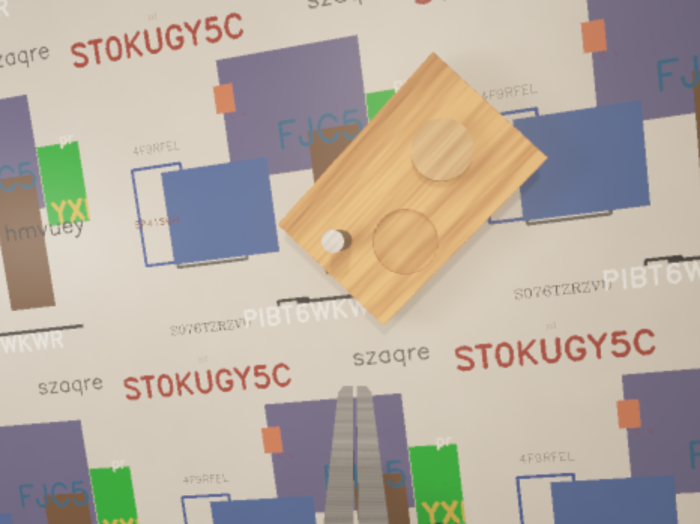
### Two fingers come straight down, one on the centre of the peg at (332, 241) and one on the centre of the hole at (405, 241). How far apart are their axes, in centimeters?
3.3 centimeters

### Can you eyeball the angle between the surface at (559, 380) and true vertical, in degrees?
90°

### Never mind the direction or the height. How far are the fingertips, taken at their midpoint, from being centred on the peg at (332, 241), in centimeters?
3.7 centimeters

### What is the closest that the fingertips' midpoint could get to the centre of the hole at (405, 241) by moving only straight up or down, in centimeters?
2.6 centimeters

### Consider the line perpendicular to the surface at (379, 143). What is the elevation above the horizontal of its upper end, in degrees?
90°

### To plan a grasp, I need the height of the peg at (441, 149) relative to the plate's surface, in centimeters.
0.7 centimeters

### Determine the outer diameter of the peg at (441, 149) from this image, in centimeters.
3.0 centimeters

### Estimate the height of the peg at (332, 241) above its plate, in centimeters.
3.1 centimeters

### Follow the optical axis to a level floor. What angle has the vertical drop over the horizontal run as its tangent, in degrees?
82°

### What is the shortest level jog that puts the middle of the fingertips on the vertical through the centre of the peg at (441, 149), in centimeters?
7.5 centimeters

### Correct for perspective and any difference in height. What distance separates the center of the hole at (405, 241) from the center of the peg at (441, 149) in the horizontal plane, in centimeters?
4.9 centimeters

